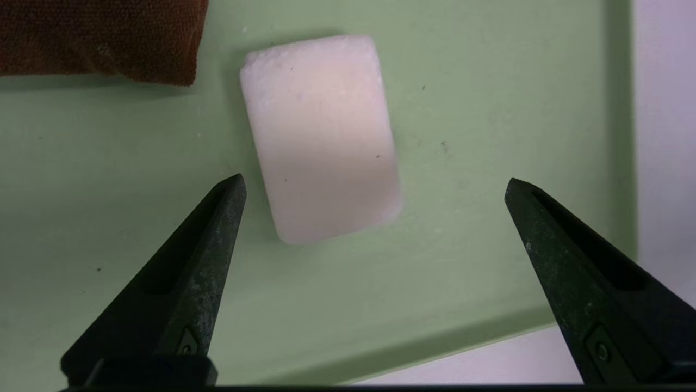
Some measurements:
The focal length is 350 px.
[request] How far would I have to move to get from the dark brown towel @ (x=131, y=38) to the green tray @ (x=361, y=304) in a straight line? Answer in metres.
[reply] approx. 0.159 m
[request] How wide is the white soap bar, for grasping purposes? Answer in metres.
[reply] approx. 0.058 m
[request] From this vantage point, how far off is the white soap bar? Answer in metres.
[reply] approx. 0.146 m
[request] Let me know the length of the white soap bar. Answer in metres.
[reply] approx. 0.084 m
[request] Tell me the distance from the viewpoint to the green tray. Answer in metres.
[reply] approx. 0.194 m
